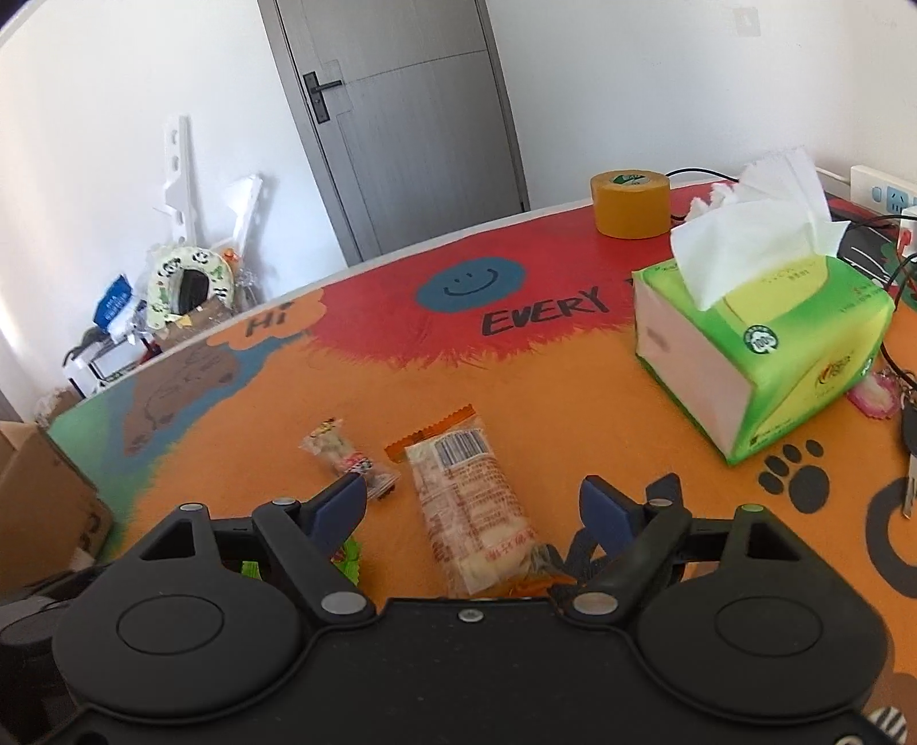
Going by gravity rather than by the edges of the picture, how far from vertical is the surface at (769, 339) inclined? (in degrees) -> about 79°
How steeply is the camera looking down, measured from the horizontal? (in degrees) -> about 38°
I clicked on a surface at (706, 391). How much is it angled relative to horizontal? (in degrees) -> about 89°
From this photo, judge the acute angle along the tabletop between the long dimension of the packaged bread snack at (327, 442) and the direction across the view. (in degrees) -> about 41°
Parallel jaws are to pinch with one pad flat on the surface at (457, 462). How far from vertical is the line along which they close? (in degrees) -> about 1°
